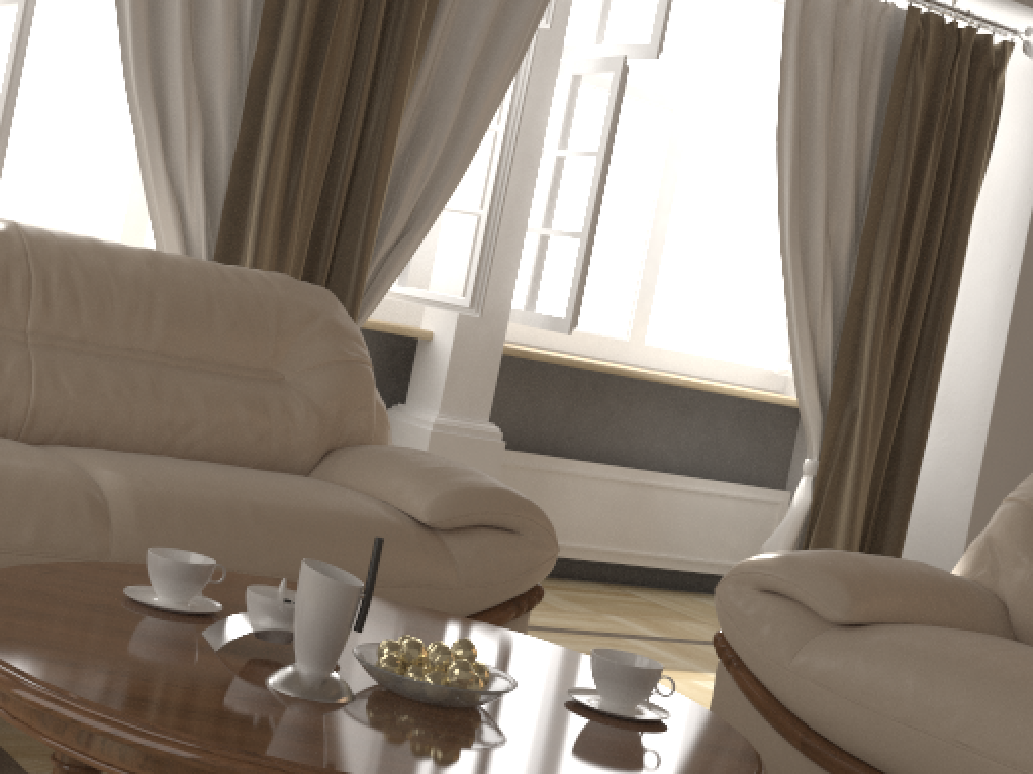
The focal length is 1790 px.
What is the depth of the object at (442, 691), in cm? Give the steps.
Opposite edges: (354, 654), (516, 687)
Physical span: about 22.3 cm
Span in the image = sqrt((516 - 354)^2 + (687 - 654)^2) = 165 px
Distance = focal length * physical span / span in the image = 1790 * 22.3 / 165 = 241.9 cm
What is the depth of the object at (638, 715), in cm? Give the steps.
Opposite edges: (566, 697), (665, 720)
Physical span: about 14.5 cm
Span in the image = sqrt((665 - 566)^2 + (720 - 697)^2) = 102 px
Distance = focal length * physical span / span in the image = 1790 * 14.5 / 102 = 254.5 cm
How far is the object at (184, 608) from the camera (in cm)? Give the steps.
Opposite edges: (124, 594), (222, 609)
Physical span: about 14.8 cm
Span in the image = sqrt((222 - 124)^2 + (609 - 594)^2) = 99 px
Distance = focal length * physical span / span in the image = 1790 * 14.8 / 99 = 267.6 cm
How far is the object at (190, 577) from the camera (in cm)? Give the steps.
Opposite edges: (148, 575), (224, 575)
Physical span: about 11.4 cm
Span in the image = 224 - 148 = 76 px
Distance = focal length * physical span / span in the image = 1790 * 11.4 / 76 = 268.5 cm
